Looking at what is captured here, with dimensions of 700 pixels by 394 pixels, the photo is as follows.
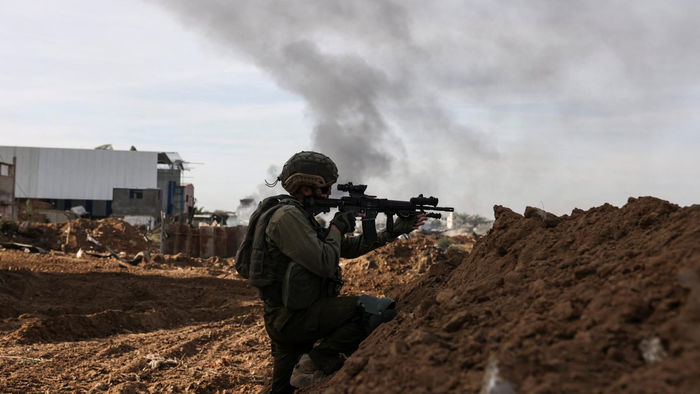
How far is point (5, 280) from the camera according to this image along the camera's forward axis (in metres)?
11.5

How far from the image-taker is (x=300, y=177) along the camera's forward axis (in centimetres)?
397

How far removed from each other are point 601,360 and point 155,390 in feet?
14.9

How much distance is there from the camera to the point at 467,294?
2830 mm

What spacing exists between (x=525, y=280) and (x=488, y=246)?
1.01 meters

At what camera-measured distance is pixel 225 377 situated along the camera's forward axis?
19.1 feet

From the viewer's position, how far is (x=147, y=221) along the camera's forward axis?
122ft

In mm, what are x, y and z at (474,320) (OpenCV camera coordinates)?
(554, 547, 2492)

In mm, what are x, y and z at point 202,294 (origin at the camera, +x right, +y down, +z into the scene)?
(-3310, 2171, 12570)

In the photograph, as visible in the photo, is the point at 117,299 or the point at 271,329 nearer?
the point at 271,329

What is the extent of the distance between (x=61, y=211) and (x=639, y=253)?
3517 cm

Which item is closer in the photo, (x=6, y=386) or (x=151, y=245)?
(x=6, y=386)

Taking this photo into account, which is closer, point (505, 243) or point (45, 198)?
point (505, 243)

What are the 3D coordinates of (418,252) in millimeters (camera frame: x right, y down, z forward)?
(1856, 1511, 15266)

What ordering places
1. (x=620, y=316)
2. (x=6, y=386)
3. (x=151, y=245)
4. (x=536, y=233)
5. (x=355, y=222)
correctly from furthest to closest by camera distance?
(x=151, y=245)
(x=6, y=386)
(x=355, y=222)
(x=536, y=233)
(x=620, y=316)

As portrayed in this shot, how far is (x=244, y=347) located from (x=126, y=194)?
127 feet

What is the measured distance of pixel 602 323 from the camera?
208 centimetres

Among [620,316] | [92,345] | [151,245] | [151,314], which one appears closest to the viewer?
[620,316]

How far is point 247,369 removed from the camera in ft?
20.6

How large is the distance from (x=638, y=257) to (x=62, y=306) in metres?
10.0

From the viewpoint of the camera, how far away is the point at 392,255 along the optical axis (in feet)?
49.6

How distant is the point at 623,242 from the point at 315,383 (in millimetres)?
2059

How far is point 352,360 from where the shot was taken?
8.71 ft
